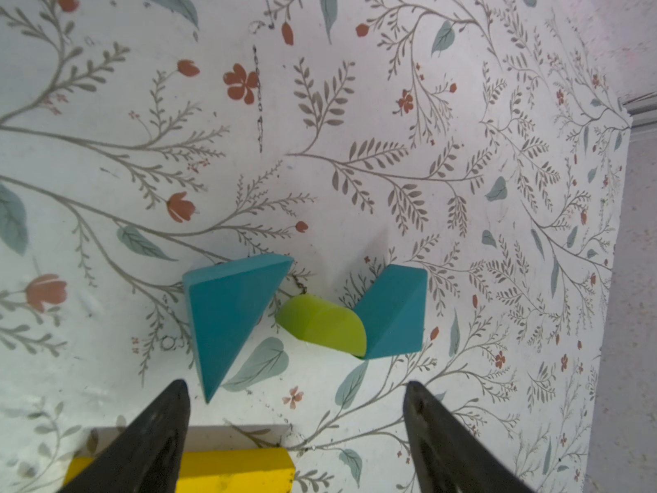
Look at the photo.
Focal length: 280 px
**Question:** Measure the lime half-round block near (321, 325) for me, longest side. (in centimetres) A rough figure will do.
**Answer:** Roughly 4 centimetres.

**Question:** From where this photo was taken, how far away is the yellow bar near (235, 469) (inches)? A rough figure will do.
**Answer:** About 5 inches.

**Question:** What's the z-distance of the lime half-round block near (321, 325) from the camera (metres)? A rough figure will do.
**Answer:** It's roughly 0.12 metres from the lens.

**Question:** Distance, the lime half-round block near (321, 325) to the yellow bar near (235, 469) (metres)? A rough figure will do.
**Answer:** ~0.07 metres

